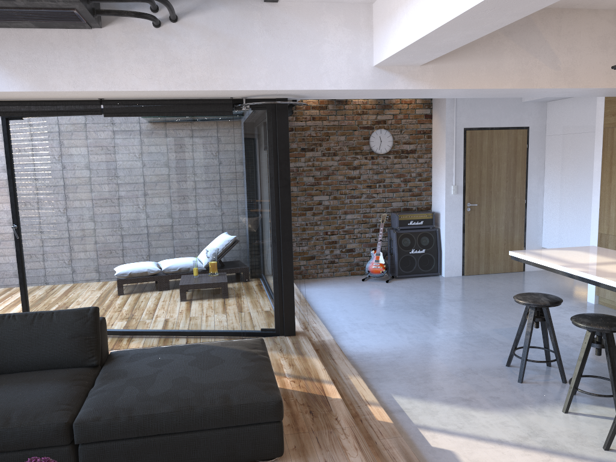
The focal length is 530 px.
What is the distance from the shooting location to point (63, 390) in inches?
111

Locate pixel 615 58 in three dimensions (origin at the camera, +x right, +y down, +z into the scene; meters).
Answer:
(2.52, -1.48, 4.36)

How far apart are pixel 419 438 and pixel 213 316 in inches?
87.5

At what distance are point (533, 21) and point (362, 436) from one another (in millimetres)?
3399

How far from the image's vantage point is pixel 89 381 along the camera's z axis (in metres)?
3.01

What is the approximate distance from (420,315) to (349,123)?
3133 mm

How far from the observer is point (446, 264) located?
775cm

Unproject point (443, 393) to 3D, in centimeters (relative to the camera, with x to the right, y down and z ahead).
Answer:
(100, 114, 394)

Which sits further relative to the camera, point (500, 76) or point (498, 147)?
point (498, 147)

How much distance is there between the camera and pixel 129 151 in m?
4.68

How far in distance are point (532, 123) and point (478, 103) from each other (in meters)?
0.89

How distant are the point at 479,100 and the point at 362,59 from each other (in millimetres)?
4069

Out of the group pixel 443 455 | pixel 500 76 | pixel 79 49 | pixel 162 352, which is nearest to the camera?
pixel 443 455

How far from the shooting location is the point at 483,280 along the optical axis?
7480 millimetres

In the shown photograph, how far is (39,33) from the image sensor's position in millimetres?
3583

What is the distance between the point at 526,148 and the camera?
25.3ft

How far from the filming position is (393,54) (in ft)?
11.8

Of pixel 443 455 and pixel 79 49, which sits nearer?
pixel 443 455

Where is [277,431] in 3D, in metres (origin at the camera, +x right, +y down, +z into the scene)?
(-0.15, 0.97, 2.70)

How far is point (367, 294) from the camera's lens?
6.90 meters

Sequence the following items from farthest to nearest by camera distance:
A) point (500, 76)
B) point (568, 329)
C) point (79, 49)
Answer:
1. point (568, 329)
2. point (500, 76)
3. point (79, 49)

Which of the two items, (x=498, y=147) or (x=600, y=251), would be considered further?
(x=498, y=147)

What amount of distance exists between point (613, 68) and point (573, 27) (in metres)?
0.66
